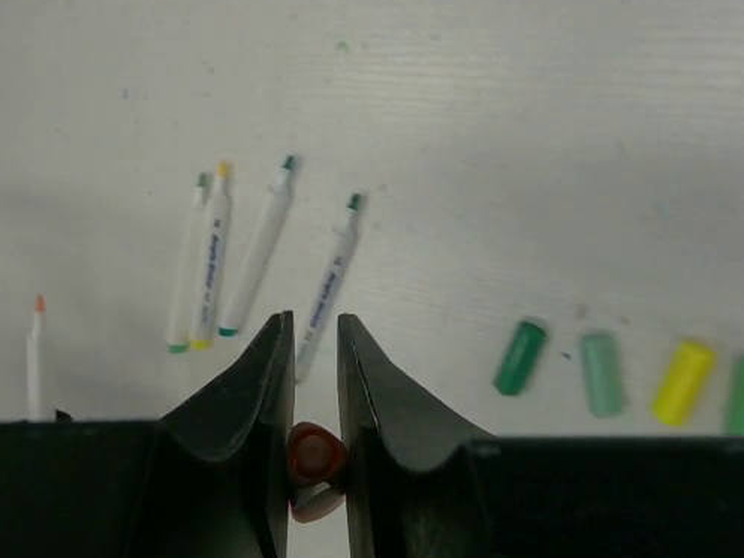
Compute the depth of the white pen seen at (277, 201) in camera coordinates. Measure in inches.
Approximately 12.0 in.
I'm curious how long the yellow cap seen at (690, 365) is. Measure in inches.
1.2 in, roughly.
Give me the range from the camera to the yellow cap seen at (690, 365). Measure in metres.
The depth is 0.210 m.
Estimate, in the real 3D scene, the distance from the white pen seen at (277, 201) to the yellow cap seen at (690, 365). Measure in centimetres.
That's roughly 19.3 cm.
